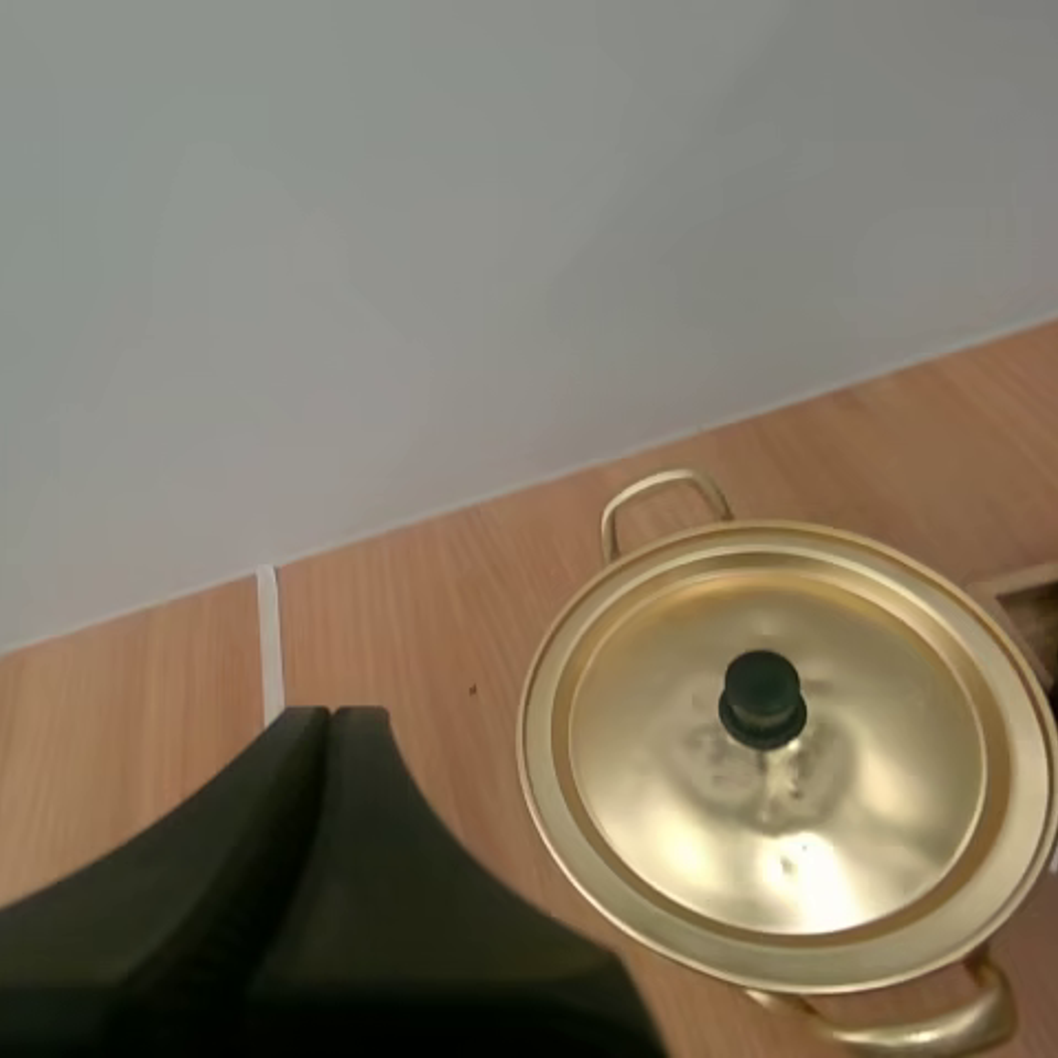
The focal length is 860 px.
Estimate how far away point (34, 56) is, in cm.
29.1
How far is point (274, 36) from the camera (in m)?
0.298
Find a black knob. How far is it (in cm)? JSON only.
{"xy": [759, 704], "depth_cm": 27.4}
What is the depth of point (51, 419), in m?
0.410
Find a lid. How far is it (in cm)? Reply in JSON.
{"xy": [790, 748], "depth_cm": 28.5}
